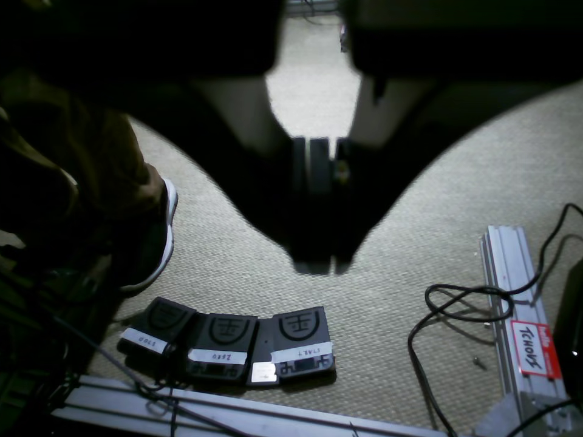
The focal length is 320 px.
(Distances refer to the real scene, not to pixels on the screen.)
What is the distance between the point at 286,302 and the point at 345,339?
132 mm

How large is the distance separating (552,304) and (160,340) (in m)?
0.685

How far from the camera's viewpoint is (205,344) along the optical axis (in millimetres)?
567

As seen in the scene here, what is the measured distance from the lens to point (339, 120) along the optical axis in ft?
3.176

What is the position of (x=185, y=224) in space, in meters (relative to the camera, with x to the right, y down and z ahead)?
(-0.251, 0.014, 0.792)

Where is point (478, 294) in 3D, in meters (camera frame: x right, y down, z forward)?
(0.343, 0.140, 0.585)

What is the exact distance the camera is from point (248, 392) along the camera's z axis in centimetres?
53.7

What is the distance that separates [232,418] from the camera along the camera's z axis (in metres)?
0.486

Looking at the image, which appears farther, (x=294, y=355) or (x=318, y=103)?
(x=318, y=103)

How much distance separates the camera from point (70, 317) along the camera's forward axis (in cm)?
63.2

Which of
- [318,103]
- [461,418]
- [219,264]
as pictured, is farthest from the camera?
[318,103]

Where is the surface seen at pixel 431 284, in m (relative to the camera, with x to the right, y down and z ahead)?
(0.269, 0.127, 0.615)

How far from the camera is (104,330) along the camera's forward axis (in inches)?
25.60

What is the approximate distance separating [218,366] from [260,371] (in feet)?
0.222

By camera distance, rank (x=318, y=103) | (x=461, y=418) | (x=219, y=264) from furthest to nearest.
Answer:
1. (x=318, y=103)
2. (x=219, y=264)
3. (x=461, y=418)

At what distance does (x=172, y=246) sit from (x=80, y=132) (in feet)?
1.002

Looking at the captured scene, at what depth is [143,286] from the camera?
0.698 metres

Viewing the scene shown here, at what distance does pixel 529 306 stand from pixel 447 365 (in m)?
0.164

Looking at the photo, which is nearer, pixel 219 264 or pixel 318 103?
pixel 219 264

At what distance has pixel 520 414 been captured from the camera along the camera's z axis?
1.391ft

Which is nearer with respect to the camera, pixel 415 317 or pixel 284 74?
pixel 415 317

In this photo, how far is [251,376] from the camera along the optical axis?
541 mm

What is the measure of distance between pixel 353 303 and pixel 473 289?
0.219 metres
